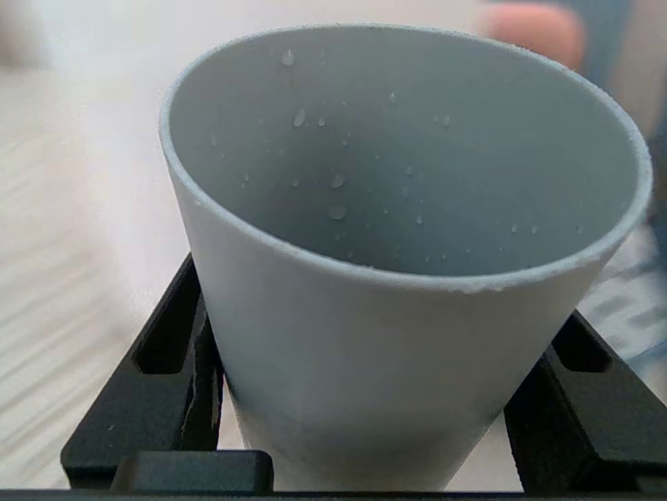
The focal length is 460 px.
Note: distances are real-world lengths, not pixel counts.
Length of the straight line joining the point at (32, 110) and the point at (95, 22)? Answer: 55.8 centimetres.
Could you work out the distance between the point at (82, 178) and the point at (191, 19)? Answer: 35.7 centimetres.
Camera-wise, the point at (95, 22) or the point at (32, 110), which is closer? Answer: The point at (95, 22).
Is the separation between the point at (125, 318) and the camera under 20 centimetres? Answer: No.
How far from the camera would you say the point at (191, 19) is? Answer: 14.7 centimetres.
